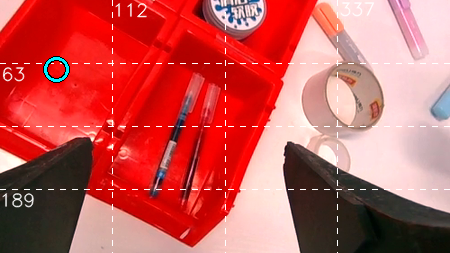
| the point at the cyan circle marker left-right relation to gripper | Left |
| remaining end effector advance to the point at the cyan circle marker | 18 centimeters |
